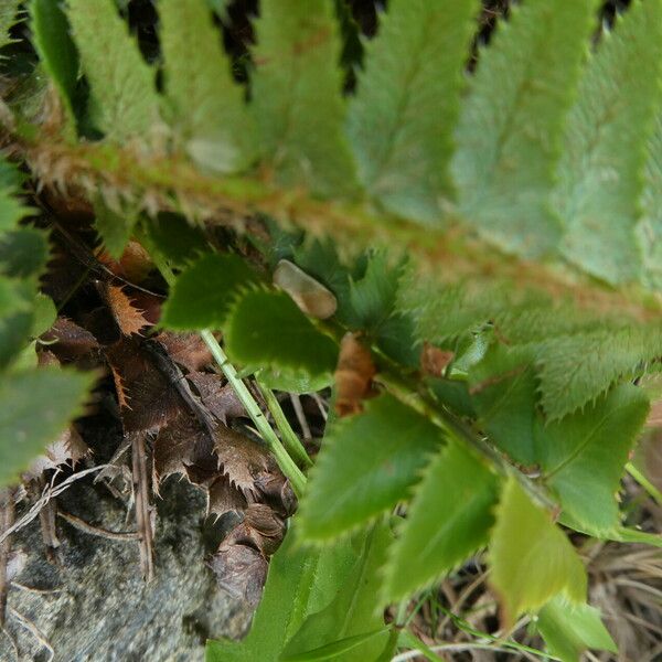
nearer of the brown papery scale located at 352,375 and the thin brown stick located at 142,505: the brown papery scale
the fern leaf located at 442,521 depth value: 13.7 centimetres
camera depth of the surface at 477,408: 15.3 centimetres
the dried brown leaf located at 141,387 range from camera: 18.4 centimetres
sensor-to-blade of grass located at 284,426 distance: 19.0 centimetres
the green stem located at 235,384 camera distance: 18.4 centimetres
estimated depth of the surface at 348,270: 15.8 centimetres
less depth (the surface at 149,20 vs the surface at 547,554): the surface at 547,554
